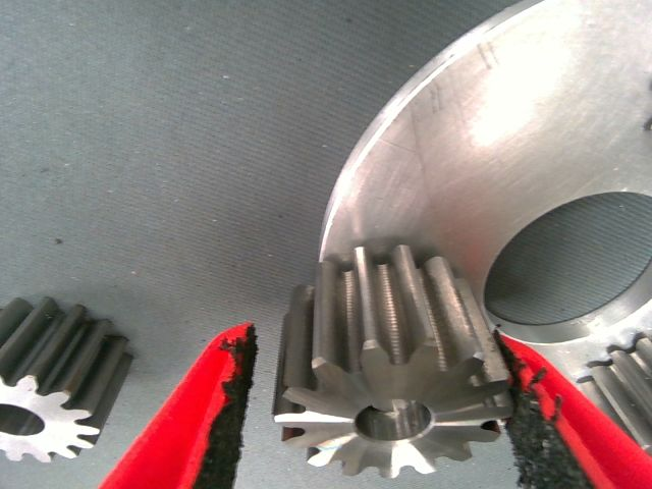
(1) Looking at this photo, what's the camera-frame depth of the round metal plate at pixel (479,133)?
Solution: 83mm
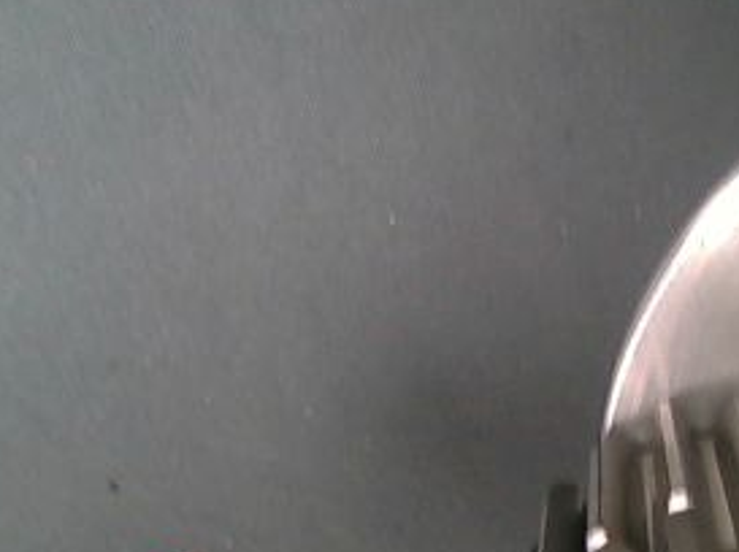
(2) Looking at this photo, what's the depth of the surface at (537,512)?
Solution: 154mm
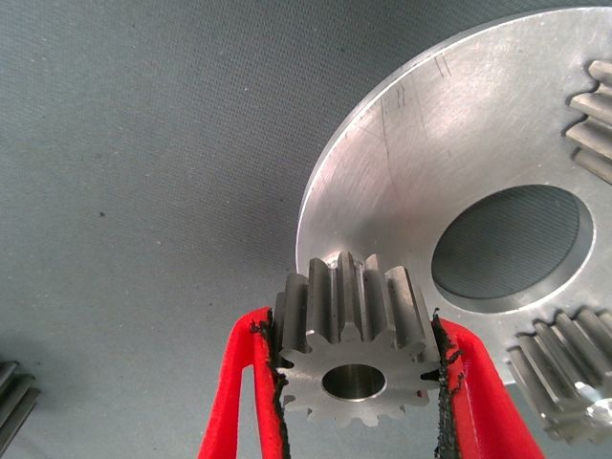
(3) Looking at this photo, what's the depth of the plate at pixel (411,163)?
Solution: 105mm
